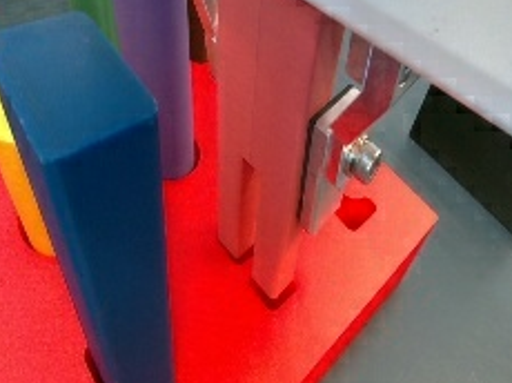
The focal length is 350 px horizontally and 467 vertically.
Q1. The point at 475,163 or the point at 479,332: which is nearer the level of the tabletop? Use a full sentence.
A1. The one that's lower is the point at 479,332.

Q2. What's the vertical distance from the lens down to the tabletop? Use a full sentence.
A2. The lens's height over the tabletop is 191 mm.

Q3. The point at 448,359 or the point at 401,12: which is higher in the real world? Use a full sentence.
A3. The one that's higher is the point at 401,12.

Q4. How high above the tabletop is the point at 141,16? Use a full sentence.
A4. Relative to the tabletop, the height of the point at 141,16 is 118 mm.

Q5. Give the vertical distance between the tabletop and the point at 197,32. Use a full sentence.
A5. Relative to the tabletop, the height of the point at 197,32 is 67 mm.

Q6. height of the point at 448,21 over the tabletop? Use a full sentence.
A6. The point at 448,21 is 167 mm above the tabletop.

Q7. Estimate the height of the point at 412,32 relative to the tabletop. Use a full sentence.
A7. Measured up from the tabletop, the point at 412,32 is at 165 mm.

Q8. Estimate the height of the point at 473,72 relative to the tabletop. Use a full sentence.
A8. The point at 473,72 is 164 mm above the tabletop.

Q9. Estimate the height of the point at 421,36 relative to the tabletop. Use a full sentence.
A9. Relative to the tabletop, the height of the point at 421,36 is 165 mm.

